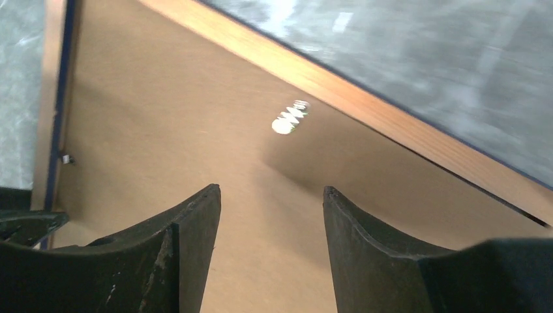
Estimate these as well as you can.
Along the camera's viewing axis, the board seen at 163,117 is 19.5 cm out.
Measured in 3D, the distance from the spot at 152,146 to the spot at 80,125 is 6.8 cm.
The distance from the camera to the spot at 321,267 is 19.6 cm.
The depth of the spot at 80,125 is 22.1 cm.
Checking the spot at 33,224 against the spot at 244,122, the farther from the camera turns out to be the spot at 33,224.
